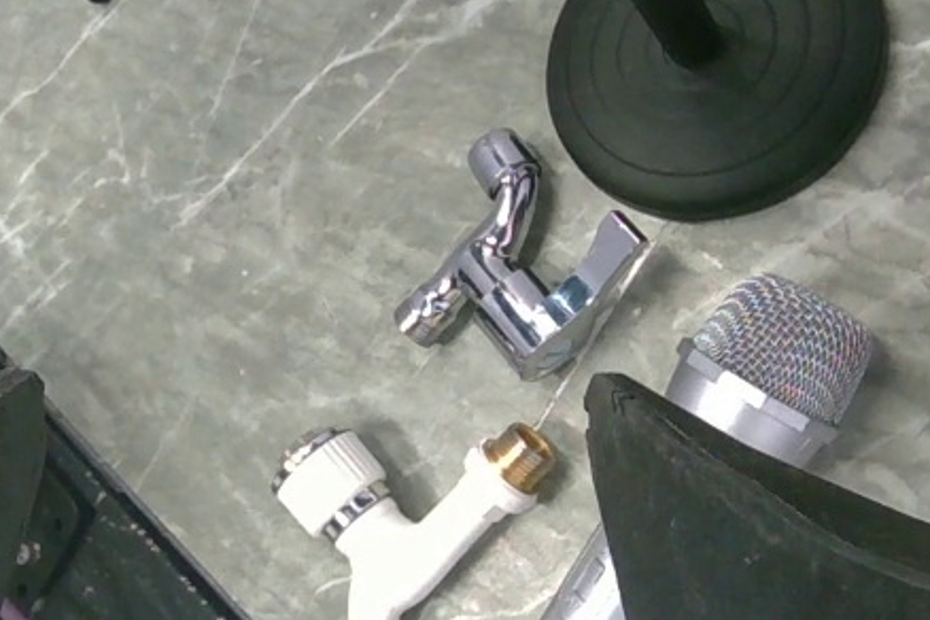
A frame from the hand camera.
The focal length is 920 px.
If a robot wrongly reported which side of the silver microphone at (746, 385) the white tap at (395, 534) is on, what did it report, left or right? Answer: right
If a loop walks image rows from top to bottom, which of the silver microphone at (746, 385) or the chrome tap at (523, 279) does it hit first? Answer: the chrome tap
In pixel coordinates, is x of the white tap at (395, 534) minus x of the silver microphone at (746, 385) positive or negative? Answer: negative
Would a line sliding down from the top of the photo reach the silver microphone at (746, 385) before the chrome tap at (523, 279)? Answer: no
